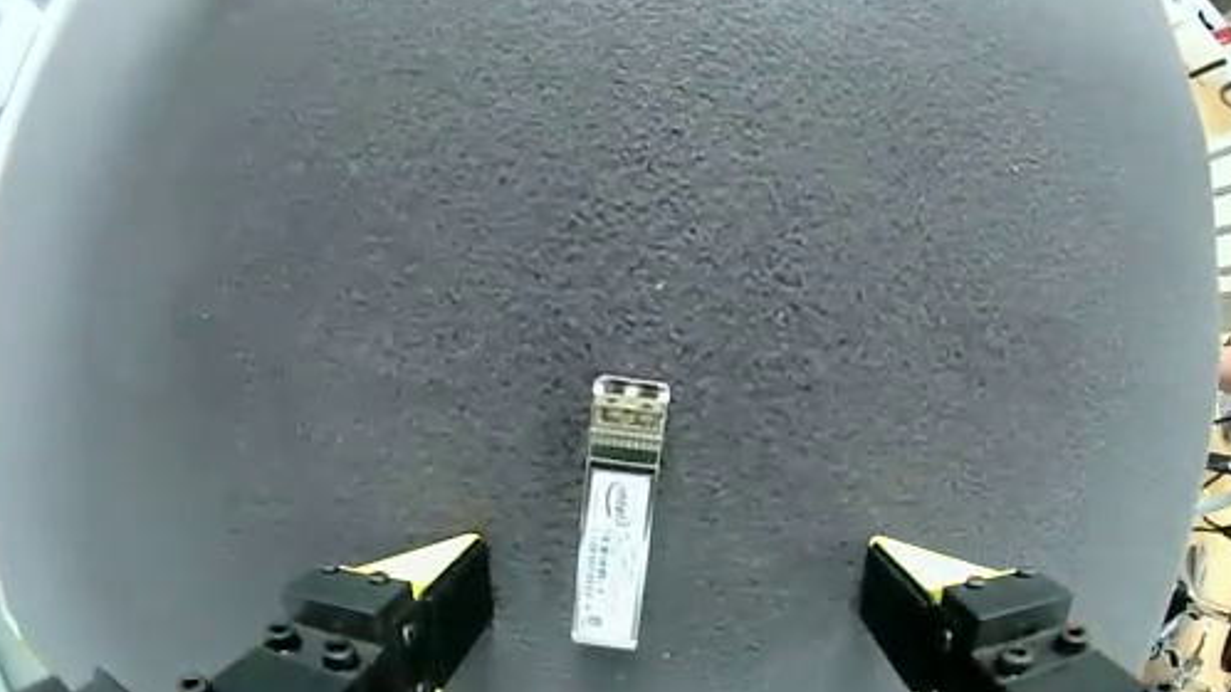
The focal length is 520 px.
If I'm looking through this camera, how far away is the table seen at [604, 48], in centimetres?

10.4

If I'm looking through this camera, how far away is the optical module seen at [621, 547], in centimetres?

9.4

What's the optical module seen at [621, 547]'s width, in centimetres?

1.3

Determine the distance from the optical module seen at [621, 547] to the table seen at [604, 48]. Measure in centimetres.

10.7

